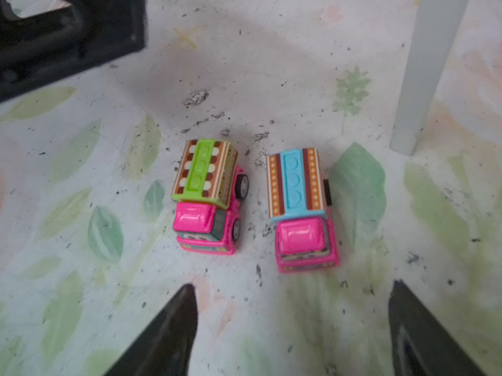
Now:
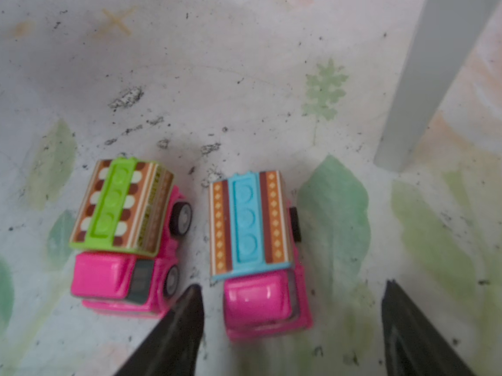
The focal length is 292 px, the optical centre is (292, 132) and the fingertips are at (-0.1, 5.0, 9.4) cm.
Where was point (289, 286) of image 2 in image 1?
[324, 228]
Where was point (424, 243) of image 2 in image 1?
[428, 210]
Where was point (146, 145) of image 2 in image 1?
[213, 134]
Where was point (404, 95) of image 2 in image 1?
[408, 92]
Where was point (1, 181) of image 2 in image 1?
[108, 158]
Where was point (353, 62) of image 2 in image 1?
[375, 68]
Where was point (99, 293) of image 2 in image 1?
[192, 229]
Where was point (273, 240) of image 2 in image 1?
[313, 195]
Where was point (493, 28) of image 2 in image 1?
[498, 38]
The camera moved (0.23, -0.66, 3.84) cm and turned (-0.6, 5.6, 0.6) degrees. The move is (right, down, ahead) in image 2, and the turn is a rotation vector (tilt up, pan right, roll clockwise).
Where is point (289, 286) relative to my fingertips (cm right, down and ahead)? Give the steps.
Same point in image 1: (324, 228)
Lens distortion: small
With the camera's turn undone = (324, 228) rotated by (0.6, -5.6, -0.6) degrees = (296, 224)
Shift in y = 224 - 286 = -62 px
Pixels from centre = 224 - 132 = 92 px
Depth = (focal length · move down - pixels from centre · move ahead) / shift = (292 · (-0.66) - 92 · 3.84) / (-62) = (-192.72 - 353.28) / (-62) = -546 / (-62) = 8.8 cm
Right of the camera ≈ -0.1 cm
Down from the camera ≈ 4.3 cm
Offset = (right, down, depth) - fingertips = (-0.1, 4.3, 8.8) - (-0.1, 5.0, 9.4) = (0.0, -0.7, -0.6) cm
If I closed now, would that point be between the fingertips? yes
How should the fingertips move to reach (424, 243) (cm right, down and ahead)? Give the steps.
Same point in image 1: (428, 210)
Lens distortion: small
With the camera's turn undone = (428, 210) rotated by (0.6, -5.6, -0.6) degrees = (395, 203)
Shift in y = 203 - 243 = -40 px
Pixels from centre = 203 - 132 = 71 px
Depth = (focal length · move down - pixels from centre · move ahead) / shift = (292 · (-0.66) - 71 · 3.84) / (-40) = (-192.72 - 272.64) / (-40) = -465.36 / (-40) = 11.6 cm
Right of the camera ≈ 5.3 cm
Down from the camera ≈ 4.2 cm
Offset = (right, down, depth) - fingertips = (5.3, 4.2, 11.6) - (-0.1, 5.0, 9.4) = (5.4, -0.8, 2.2) cm
If I closed now, would that point be between the fingertips? no
